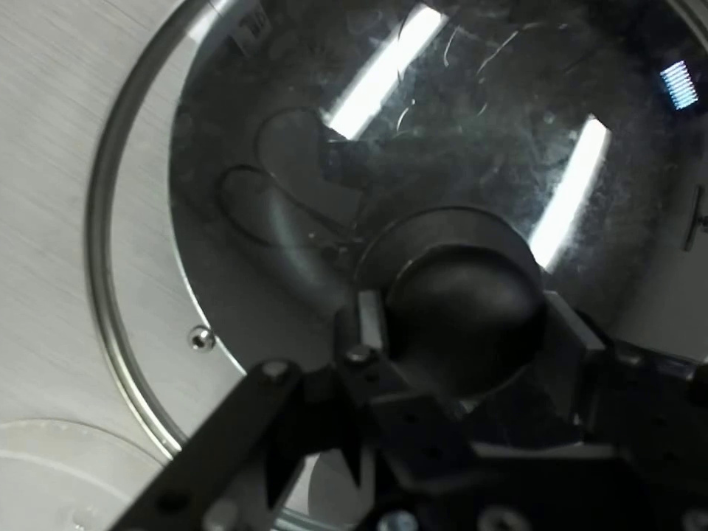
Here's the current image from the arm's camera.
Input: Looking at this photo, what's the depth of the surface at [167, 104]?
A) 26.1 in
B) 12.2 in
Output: B
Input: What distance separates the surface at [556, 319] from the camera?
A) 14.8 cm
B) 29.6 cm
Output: A
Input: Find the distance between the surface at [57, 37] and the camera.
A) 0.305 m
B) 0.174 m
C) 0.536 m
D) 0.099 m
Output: A
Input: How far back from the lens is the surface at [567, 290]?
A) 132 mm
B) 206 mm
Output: B
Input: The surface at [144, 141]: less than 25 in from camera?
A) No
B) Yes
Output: B
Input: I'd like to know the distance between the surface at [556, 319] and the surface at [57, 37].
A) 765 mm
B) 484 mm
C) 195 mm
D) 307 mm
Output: D
